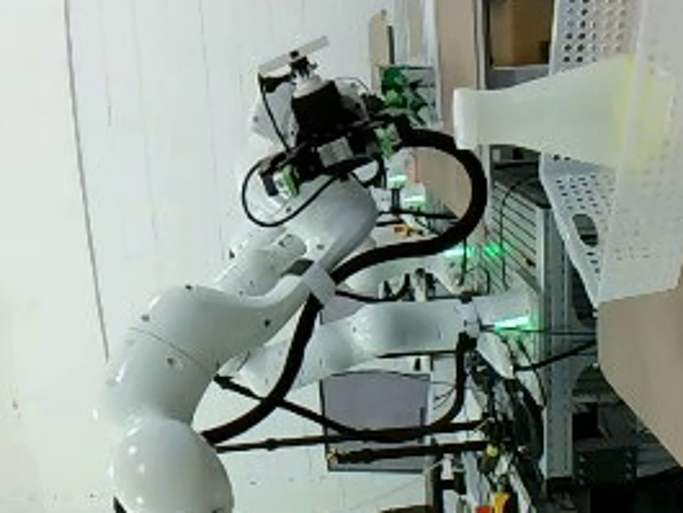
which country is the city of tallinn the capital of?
estonia
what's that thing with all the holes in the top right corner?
it's a white plastic basket with perforated sides.
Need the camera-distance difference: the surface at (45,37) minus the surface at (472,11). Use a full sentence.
The depth offset of the surface at (45,37) relative to the surface at (472,11) is 8.3 feet.
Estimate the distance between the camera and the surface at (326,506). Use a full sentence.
The surface at (326,506) appears at a camera distance of 14.0 feet.
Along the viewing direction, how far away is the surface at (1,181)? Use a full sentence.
From the viewpoint of this photo, the surface at (1,181) is 14.0 feet away.
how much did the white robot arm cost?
i can't tell the price of the arm from a photo.
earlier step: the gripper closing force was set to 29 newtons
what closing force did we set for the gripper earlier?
29 newtons
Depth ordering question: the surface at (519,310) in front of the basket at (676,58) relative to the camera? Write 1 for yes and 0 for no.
0
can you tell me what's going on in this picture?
it's a sideways view of a workspace with white robot arms, a lot of black cabling, and a white perforated basket with a pale bottle-like container in it.
